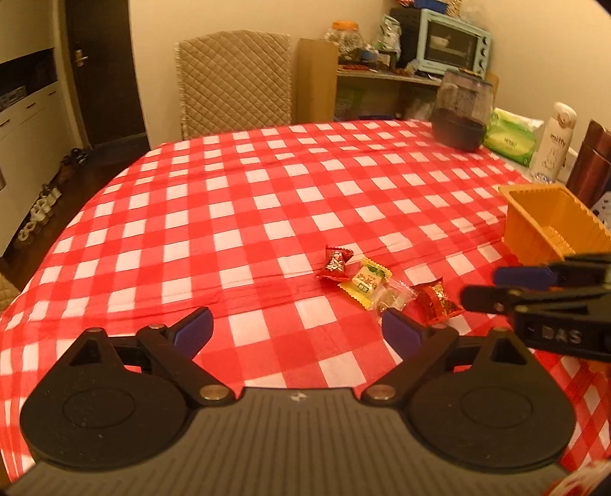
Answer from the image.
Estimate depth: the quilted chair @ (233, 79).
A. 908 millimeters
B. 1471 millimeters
A

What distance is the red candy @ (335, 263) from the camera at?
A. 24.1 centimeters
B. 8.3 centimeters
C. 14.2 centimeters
A

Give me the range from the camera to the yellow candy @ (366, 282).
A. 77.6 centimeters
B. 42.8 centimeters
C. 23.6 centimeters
C

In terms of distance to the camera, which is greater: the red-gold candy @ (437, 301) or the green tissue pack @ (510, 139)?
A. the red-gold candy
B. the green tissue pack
B

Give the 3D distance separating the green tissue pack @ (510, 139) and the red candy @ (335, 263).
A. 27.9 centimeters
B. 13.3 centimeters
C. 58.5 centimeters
C

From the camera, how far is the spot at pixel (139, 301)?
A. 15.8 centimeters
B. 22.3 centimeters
B

